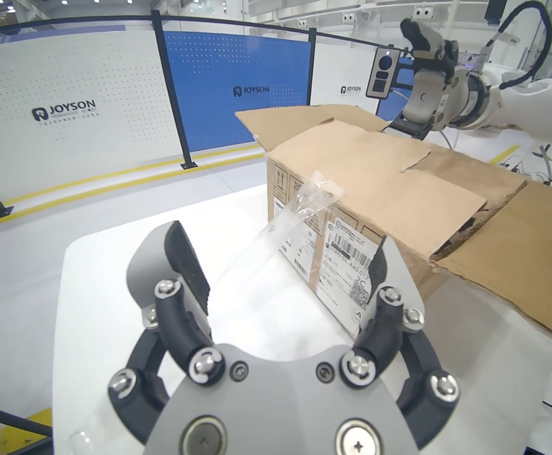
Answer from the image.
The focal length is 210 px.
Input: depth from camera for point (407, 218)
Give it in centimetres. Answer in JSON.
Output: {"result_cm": 17.2}
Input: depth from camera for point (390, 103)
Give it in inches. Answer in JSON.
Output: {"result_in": 124.3}
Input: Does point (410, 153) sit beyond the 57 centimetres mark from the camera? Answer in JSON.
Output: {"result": false}
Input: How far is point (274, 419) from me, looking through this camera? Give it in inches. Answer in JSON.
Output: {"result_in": 1.9}
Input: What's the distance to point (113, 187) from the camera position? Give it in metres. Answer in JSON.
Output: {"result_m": 1.663}
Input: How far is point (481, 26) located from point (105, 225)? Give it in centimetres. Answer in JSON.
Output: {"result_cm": 802.7}
